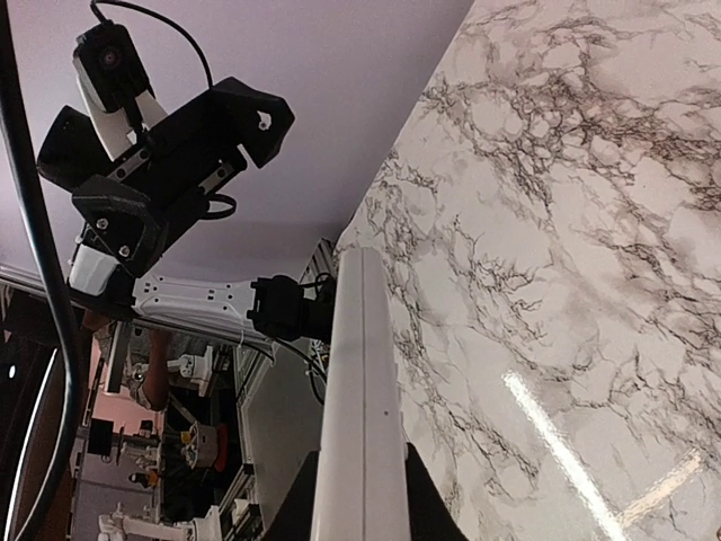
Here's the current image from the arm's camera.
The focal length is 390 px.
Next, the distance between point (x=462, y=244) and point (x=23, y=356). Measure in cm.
482 cm

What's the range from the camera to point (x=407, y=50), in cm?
62 cm

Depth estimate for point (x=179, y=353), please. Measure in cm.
138 cm

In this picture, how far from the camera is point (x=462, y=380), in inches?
15 in

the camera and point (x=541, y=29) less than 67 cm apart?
yes

